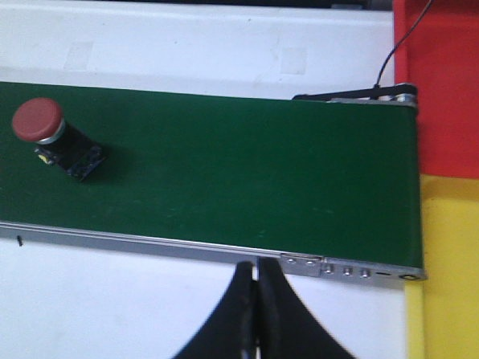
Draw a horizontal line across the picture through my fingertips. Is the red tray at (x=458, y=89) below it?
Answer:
Nope.
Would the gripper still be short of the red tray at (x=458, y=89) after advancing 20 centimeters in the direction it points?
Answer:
Yep.
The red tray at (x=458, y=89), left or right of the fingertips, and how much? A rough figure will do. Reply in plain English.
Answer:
Taken left-right from the claw, the red tray at (x=458, y=89) is located 22 centimeters right.
